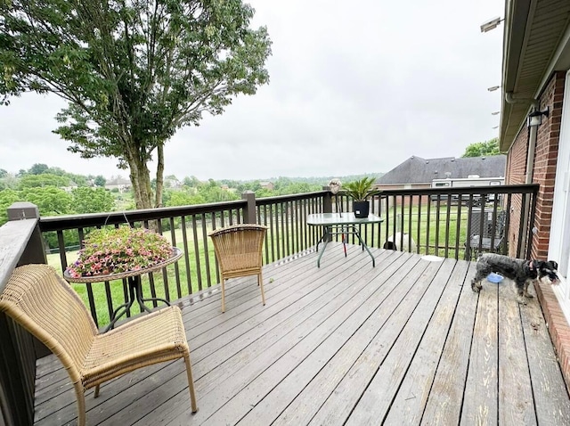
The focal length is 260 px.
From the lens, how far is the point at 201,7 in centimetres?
666

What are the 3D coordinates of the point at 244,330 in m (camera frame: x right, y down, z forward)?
(-0.33, 0.95, 2.10)

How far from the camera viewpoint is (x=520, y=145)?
18.8 feet

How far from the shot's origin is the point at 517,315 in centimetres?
217

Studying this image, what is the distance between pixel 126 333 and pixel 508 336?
2598mm

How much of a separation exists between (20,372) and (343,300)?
227 centimetres

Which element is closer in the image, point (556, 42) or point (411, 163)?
point (556, 42)

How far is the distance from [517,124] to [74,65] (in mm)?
9437

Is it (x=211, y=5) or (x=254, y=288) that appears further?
(x=211, y=5)

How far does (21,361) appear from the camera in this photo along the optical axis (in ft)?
4.47

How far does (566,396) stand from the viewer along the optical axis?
1364 millimetres

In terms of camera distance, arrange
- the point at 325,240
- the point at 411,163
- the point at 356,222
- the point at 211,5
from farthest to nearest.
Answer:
the point at 411,163, the point at 211,5, the point at 325,240, the point at 356,222

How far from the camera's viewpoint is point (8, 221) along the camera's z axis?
1.72 metres

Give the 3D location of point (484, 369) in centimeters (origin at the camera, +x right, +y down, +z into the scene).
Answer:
(121, 95, 158)

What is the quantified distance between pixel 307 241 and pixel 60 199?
8.38 metres

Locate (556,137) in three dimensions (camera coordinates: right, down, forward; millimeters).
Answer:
(2569, -713, 2457)

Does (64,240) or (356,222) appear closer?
(64,240)

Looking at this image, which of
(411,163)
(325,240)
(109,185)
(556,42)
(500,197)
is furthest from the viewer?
(411,163)

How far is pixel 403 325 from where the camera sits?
6.82ft

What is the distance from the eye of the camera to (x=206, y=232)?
286 cm

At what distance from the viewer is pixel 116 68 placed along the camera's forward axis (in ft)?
22.6

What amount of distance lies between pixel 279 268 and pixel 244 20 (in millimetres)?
7532

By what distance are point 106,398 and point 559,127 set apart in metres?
4.12
